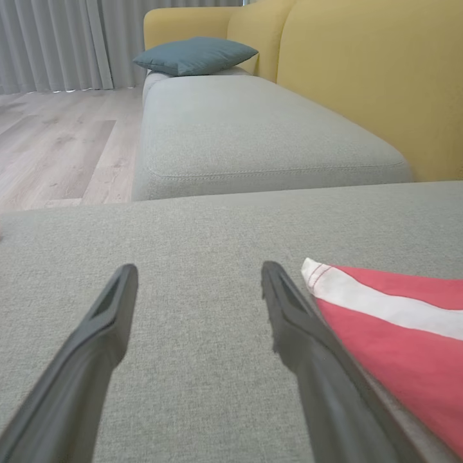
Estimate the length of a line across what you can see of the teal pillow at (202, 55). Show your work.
Real size ≈ 65.3 cm
Edge pixels: (133, 60), (256, 52)
Size in pixels = √((256 - 133)² + (60 - 52)²) = 123 px
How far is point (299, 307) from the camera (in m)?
0.085
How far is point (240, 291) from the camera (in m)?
0.251
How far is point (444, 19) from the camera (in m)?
0.568
